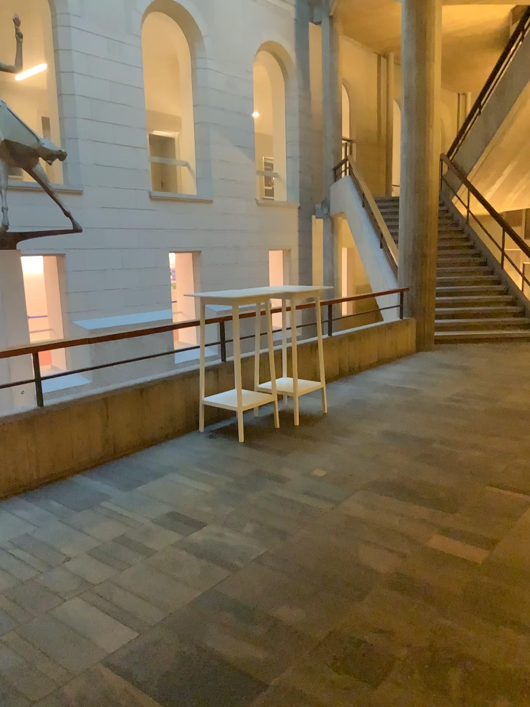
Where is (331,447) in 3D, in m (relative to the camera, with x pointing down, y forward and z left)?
(0.78, 4.51, -0.52)

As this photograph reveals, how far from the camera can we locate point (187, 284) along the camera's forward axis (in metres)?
4.72

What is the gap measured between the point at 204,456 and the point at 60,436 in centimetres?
105

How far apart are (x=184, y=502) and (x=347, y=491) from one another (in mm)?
1020

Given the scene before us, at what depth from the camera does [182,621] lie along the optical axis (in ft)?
8.02

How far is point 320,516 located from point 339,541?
312mm

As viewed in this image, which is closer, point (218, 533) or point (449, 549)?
point (449, 549)

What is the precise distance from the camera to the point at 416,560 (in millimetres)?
2859

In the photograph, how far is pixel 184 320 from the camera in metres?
4.72

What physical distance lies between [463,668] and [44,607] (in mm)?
1742

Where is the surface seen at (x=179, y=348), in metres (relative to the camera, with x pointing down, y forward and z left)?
(0.02, 4.78, 0.69)

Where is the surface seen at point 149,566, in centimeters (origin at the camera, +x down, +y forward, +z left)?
(108, 287, 56)

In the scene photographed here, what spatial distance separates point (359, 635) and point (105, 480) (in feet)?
7.30

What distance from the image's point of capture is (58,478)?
13.4ft

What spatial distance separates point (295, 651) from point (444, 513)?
1.45 m

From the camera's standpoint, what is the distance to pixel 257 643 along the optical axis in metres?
2.29

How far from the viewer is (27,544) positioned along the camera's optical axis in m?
3.12

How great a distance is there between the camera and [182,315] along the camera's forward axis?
4.72 metres

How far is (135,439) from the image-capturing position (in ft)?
15.1
